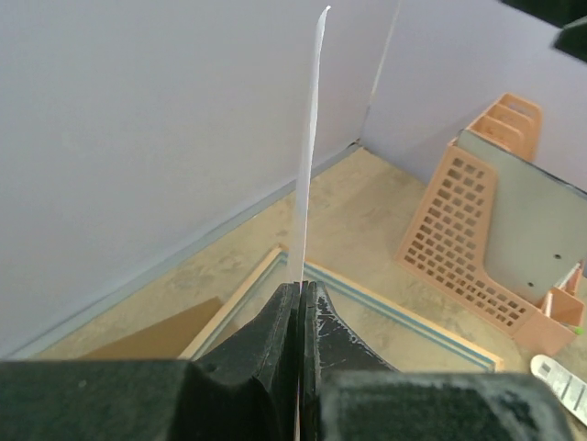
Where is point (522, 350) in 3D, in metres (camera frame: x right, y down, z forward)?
(0.402, 0.228, 0.656)

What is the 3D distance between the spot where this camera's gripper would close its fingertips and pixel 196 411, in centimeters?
11.3

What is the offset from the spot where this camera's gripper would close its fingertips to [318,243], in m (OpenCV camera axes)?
(0.047, 0.018, 0.631)

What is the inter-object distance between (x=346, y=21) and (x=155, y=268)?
1.892ft

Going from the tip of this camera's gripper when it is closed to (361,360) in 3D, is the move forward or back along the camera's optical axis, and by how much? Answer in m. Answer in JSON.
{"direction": "back", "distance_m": 0.072}

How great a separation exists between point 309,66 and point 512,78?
424 mm

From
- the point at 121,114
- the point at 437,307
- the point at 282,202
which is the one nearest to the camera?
the point at 121,114

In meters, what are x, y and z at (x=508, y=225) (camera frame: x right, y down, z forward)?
(0.335, 0.008, 0.586)

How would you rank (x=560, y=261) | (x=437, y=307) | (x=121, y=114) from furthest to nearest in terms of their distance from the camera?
(x=437, y=307) > (x=560, y=261) > (x=121, y=114)

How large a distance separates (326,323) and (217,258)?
633mm

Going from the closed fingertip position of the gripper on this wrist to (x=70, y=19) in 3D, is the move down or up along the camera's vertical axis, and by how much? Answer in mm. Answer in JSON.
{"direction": "up", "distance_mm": 223}

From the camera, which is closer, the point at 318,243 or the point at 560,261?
the point at 560,261

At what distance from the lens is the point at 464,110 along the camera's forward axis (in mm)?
875

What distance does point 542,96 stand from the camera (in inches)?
29.82

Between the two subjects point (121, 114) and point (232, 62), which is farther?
point (232, 62)

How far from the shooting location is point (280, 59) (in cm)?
66.4

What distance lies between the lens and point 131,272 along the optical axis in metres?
0.658

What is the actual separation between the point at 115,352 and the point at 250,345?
1.815 feet

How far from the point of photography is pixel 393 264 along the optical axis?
766 mm

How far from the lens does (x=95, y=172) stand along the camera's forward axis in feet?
1.689

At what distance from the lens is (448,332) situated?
2.146ft

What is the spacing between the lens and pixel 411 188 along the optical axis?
958 millimetres

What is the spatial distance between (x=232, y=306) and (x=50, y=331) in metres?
0.253

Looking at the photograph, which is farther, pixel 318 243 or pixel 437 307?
pixel 318 243

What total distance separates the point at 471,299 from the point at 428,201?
0.203 metres

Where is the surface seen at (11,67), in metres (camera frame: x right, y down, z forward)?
(-0.263, -0.143, 0.388)

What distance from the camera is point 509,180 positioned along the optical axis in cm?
54.7
